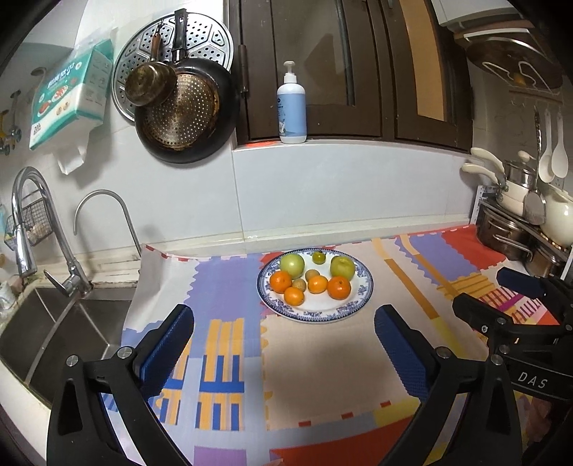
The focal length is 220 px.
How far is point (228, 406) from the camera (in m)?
0.211
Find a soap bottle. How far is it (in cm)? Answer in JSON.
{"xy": [291, 96], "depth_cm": 37.2}
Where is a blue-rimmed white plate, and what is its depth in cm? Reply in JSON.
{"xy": [319, 308], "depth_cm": 35.6}
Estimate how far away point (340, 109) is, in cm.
44.7
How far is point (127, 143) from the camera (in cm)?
36.4
